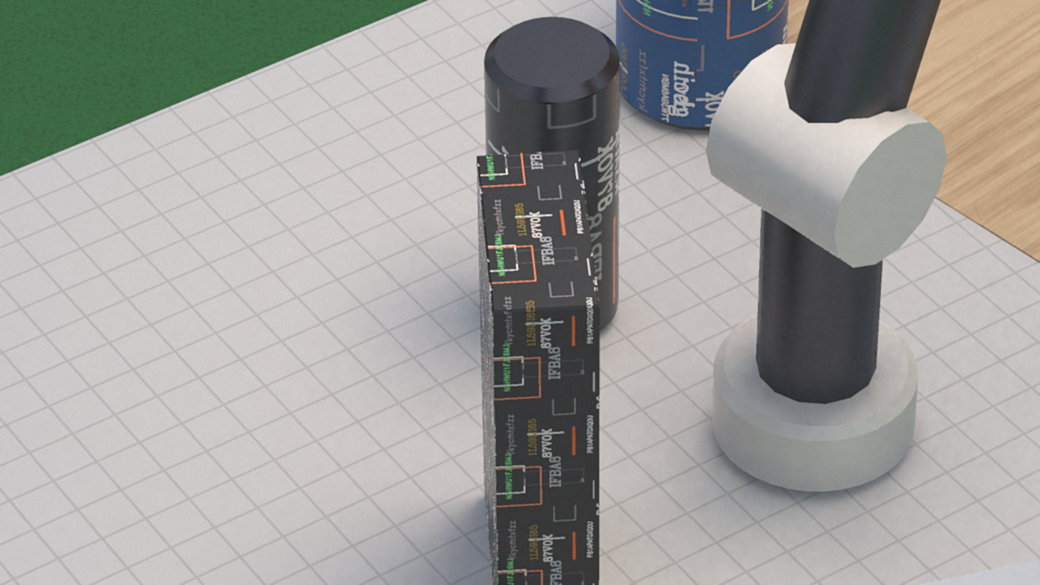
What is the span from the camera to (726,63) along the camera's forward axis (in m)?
1.769

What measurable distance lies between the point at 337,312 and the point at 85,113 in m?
1.241

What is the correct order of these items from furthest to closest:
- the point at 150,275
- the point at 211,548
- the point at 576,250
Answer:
the point at 150,275 → the point at 211,548 → the point at 576,250

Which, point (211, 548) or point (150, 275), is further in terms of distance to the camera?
point (150, 275)

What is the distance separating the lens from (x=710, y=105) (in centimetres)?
178.2

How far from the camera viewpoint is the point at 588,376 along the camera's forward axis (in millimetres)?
1475

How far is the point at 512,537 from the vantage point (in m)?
1.525

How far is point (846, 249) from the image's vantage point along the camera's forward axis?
1.542m

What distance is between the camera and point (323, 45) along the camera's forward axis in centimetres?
184.6

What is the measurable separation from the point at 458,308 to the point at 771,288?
0.564 ft

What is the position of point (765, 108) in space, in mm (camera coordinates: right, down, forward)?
(91, -68, 1546)

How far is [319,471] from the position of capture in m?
1.641

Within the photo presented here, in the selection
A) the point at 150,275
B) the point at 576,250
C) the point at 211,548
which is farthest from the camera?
the point at 150,275

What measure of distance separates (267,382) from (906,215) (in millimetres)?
282

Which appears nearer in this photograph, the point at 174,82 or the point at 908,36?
the point at 908,36

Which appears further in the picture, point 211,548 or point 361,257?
point 361,257

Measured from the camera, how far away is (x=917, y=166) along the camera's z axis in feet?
5.081

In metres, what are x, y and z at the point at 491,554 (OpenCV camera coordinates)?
(-0.011, 0.100, 1.589)

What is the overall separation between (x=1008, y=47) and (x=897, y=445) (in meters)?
0.277

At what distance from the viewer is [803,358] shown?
1.601 metres

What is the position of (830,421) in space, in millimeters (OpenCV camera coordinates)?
(120, 50, 1608)

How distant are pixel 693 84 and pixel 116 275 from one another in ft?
0.849

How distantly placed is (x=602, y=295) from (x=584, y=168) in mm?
72
